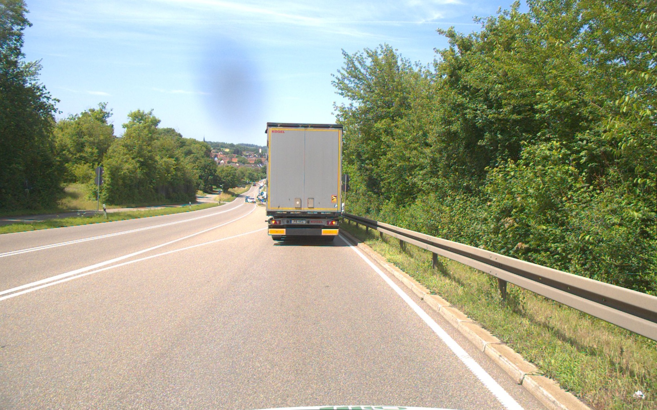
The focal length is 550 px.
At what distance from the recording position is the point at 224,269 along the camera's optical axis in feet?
39.4

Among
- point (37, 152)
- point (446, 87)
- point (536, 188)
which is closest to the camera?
point (536, 188)

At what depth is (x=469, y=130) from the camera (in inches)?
627

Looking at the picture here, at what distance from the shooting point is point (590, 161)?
424 inches

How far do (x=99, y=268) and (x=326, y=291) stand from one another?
5.50 m

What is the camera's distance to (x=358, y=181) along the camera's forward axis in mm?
46299

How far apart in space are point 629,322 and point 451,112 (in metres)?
13.8

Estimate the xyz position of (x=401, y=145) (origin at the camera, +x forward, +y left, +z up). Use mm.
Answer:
(26410, -3239, 2566)

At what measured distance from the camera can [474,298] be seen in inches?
301

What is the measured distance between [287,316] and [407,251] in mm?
8235

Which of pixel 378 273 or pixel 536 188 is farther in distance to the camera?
pixel 378 273

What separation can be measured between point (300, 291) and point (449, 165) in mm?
11689

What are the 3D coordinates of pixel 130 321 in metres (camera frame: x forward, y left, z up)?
(6.78, 2.49, -1.41)

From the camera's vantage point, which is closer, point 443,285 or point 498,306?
point 498,306

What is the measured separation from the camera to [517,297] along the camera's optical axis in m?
8.94

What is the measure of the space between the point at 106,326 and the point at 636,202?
7409mm

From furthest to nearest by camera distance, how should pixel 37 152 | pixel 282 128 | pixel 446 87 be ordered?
pixel 37 152, pixel 282 128, pixel 446 87

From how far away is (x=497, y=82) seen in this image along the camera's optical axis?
50.5ft

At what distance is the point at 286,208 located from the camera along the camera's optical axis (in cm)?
1834

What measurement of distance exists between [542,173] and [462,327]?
4.71 metres

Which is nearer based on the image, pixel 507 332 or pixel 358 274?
pixel 507 332

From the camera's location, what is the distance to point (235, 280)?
1054cm

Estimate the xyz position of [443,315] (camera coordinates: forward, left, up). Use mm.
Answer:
(7413, -1476, -1461)
